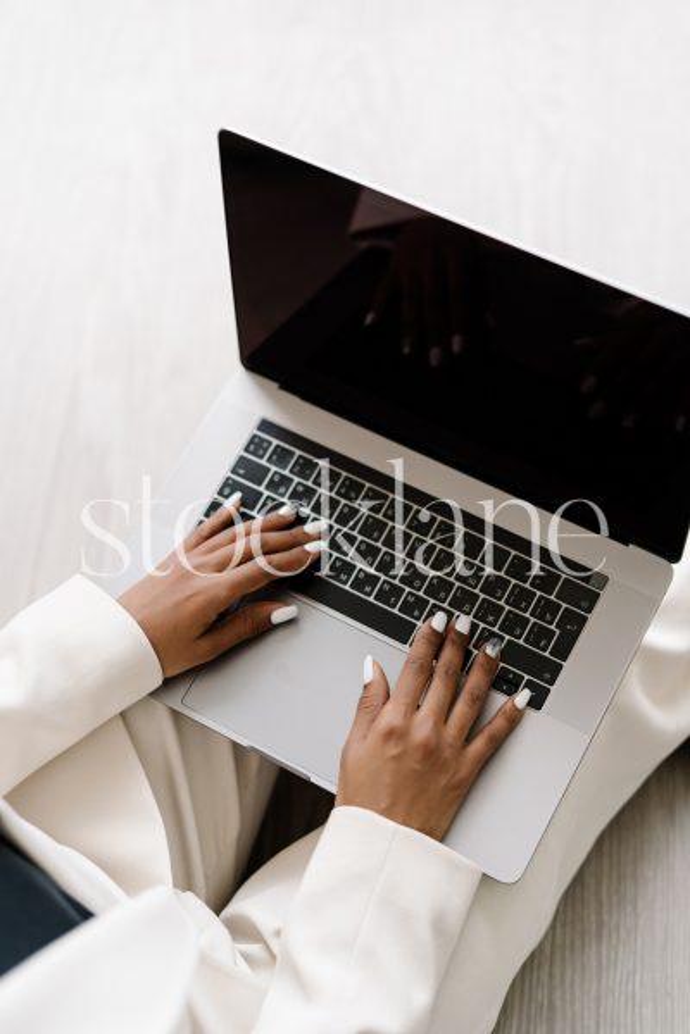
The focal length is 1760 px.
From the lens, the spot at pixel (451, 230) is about 105.0 cm away.
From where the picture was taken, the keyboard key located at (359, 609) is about 118.7 cm away.
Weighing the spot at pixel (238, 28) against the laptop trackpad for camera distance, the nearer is the laptop trackpad.
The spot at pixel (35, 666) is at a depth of 114.0 cm.
